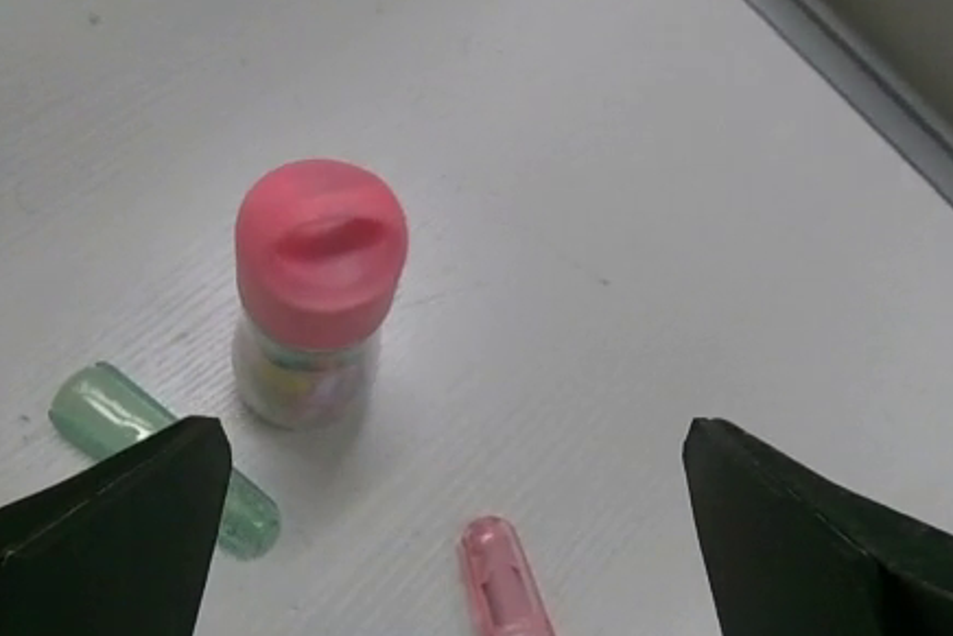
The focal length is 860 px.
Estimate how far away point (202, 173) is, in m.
0.33
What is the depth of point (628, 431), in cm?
34.3
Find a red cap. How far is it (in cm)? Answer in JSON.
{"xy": [322, 230], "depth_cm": 19.8}
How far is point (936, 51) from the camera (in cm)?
46.2
